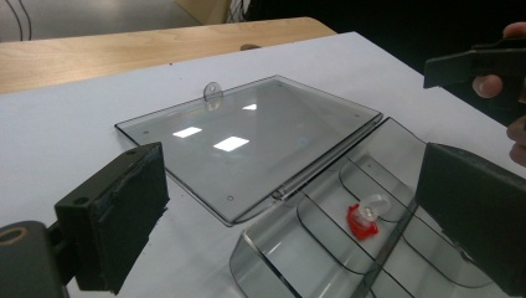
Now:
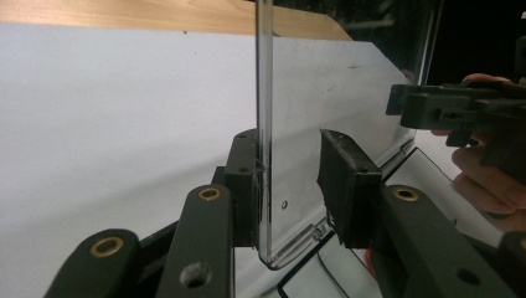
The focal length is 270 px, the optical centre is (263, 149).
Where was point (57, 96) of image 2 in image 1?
[78, 132]
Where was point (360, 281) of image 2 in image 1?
[343, 238]
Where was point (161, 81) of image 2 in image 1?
[155, 106]
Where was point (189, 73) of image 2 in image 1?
[177, 96]
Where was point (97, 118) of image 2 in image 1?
[108, 143]
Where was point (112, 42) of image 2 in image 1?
[113, 85]
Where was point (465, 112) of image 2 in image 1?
moved
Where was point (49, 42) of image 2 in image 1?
[67, 95]
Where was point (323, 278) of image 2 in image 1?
[306, 238]
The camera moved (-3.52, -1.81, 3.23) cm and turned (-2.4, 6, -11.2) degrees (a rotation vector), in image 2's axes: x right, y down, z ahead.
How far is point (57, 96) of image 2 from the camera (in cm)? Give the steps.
In image 1: (78, 132)
Lens distortion: small
Corrected for the turn = (78, 132) rotated by (2.4, -6, 11.2) degrees = (41, 77)
Parallax in y = 77 − 96 = -19 px
Pixels from centre = 77 − 149 = -72 px
Depth = (focal length × move down − pixels from centre × move ahead) / parallax = (270 × (-1.81) − (-72) × 3.23) / (-19) = (-488.7 − (-232.56)) / (-19) = -256.14 / (-19) = 13.5 cm
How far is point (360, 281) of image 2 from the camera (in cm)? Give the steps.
In image 1: (343, 238)
Lens distortion: small
Corrected for the turn = (343, 238) rotated by (2.4, -6, 11.2) degrees = (295, 235)
Parallax in x = 295 − 360 = -65 px
Pixels from centre = 295 − 263 = 32 px
Depth = (focal length × move right − pixels from centre × move ahead) / parallax = (270 × (-3.52) − 32 × 3.23) / (-65) = (-950.4 − 103.36) / (-65) = -1053.76 / (-65) = 16.2 cm
